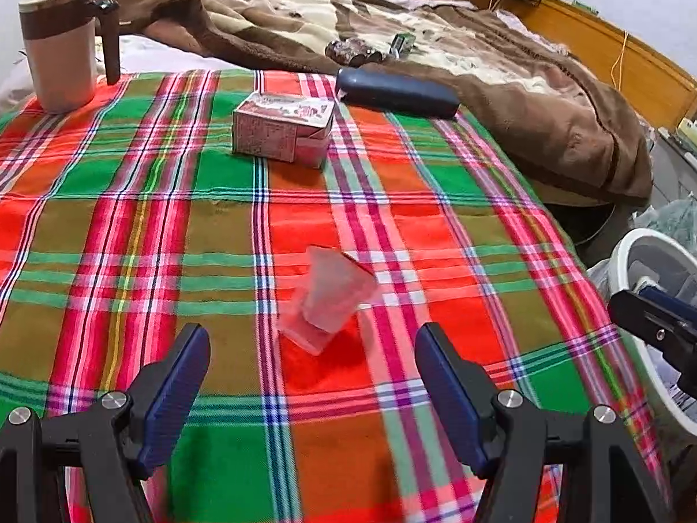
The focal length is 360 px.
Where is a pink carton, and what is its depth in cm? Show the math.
Position in the image: (278, 127)
Endpoints: (233, 119), (330, 135)
Span in pixels = √((330 − 233)² + (135 − 119)²) = 98 px
Real span ≈ 7.2 cm
Distance from the camera = focal length × real span / span in pixels = 360 × 7.2 / 98 = 26.4 cm
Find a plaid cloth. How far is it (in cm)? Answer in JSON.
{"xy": [89, 231], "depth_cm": 18.9}
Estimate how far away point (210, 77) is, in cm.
36.6
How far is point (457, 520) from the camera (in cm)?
10.7
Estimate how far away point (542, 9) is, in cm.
136.2
